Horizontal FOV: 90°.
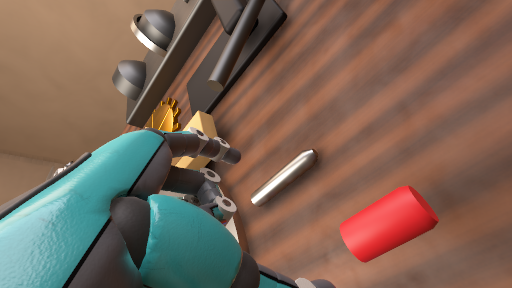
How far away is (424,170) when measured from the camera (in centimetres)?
20.6

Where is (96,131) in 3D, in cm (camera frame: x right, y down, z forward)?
(-163.5, -12.8, 261.7)

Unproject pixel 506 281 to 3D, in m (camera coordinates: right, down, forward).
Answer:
(0.155, 0.085, 0.158)

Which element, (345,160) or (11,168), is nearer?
(345,160)

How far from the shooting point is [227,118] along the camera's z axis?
1.455 ft

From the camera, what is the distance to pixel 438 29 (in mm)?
227

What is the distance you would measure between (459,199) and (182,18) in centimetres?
64.2

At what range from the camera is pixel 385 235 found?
0.488 ft

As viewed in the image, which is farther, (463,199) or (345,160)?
(345,160)

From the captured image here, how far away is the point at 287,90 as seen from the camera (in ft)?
1.149

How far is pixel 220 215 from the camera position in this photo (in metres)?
0.096

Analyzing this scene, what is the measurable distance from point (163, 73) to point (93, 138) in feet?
8.130

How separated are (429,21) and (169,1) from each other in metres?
2.123

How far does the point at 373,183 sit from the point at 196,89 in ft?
1.340

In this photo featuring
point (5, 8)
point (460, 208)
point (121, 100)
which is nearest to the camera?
point (460, 208)

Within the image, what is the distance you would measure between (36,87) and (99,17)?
2.794ft

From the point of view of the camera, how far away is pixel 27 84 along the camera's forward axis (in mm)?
2089

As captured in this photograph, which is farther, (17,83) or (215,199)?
(17,83)

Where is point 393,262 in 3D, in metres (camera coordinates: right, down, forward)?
(0.110, 0.095, 0.205)

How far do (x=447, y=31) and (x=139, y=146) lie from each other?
10.51 inches

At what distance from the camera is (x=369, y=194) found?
0.232 metres

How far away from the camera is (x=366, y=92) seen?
0.262 meters

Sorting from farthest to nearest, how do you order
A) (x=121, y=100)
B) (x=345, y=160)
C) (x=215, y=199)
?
(x=121, y=100), (x=345, y=160), (x=215, y=199)
